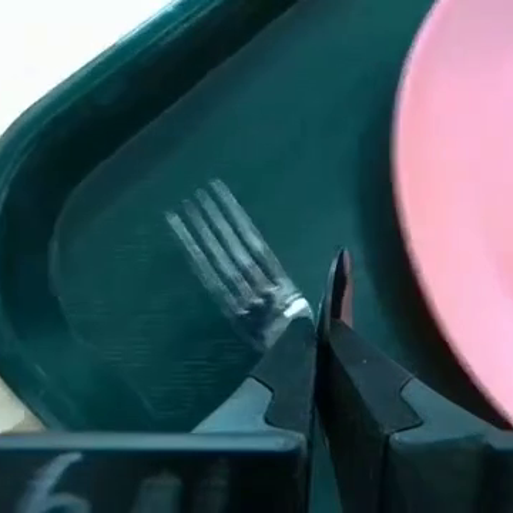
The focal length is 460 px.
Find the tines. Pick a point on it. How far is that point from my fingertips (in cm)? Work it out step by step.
Where the fingertips would meet: pixel (321, 341), depth ≈ 11.0 cm
Tines: pixel (224, 258), depth ≈ 17.7 cm
Ahead = object depth − fingertip depth = 17.7 − 11.0 = 6.7 cm
Right of the fingertips ≈ -3.1 cm
Down from the fingertips ≈ -2.0 cm
Total distance = √(ahead² + right² + down²) = √(6.7² + (-3.1)² + (-2.0)²) = 7.6 cm
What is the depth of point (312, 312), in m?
0.177
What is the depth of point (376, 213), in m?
0.191
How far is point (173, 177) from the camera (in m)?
0.179
